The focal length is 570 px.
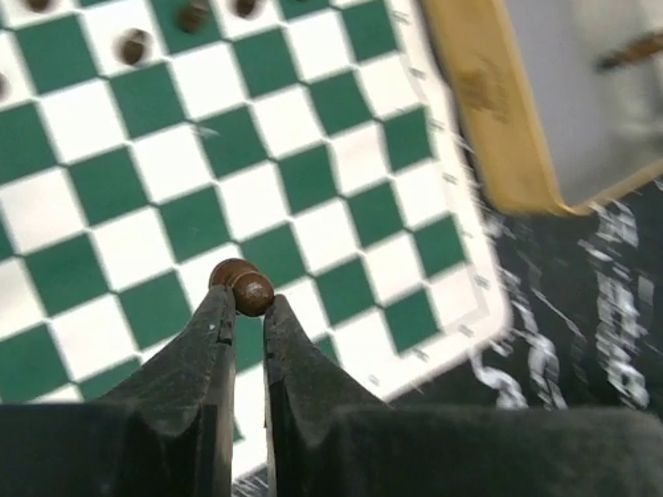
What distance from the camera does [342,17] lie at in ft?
1.16

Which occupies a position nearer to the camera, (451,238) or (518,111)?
(518,111)

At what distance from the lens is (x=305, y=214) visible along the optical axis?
0.35 meters

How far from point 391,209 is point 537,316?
0.474 ft

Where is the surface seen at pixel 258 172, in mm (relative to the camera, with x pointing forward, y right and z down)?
(332, -43, -45)

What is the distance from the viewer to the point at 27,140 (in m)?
0.28

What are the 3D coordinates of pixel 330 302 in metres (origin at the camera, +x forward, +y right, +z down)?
(0.357, -0.002, 0.033)

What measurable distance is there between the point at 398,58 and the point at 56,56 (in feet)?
0.68

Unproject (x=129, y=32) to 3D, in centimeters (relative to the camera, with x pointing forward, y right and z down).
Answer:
(29.6, -10.9, -11.8)

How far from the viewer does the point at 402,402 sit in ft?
1.26

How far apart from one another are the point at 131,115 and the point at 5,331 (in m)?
0.13

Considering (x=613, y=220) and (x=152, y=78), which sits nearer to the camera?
(x=152, y=78)

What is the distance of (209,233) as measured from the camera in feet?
1.05

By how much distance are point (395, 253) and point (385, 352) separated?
64 millimetres

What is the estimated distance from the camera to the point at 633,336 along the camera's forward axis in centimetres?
47.5

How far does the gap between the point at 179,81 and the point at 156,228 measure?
8.3cm

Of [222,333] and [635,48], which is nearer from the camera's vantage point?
[222,333]

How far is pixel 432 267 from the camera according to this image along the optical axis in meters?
0.39

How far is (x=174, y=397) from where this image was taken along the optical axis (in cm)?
7.9

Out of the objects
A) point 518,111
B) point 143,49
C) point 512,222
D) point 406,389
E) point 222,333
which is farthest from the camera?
point 512,222

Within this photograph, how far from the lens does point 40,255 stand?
28.2cm

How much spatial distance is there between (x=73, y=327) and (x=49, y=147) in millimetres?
96

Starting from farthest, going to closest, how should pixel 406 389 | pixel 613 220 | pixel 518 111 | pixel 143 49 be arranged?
pixel 613 220 > pixel 406 389 > pixel 518 111 > pixel 143 49
